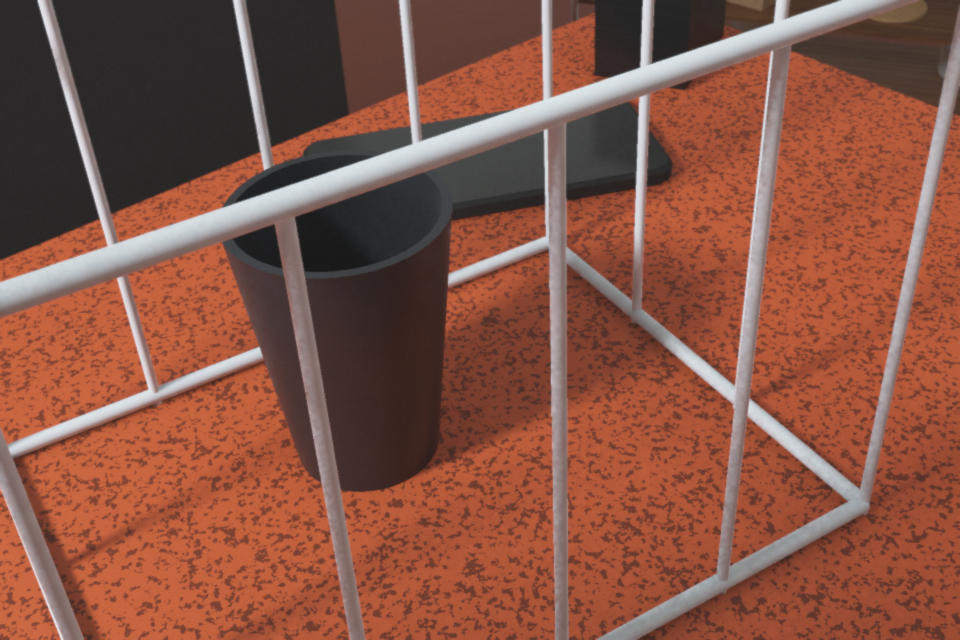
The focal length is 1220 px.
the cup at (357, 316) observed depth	33.7 centimetres
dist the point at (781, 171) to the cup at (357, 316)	26.3 centimetres
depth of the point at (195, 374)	43.1 centimetres
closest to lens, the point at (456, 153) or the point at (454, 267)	The point at (456, 153)
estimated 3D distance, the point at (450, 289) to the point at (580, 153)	10.3 centimetres
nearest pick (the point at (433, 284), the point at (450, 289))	The point at (433, 284)
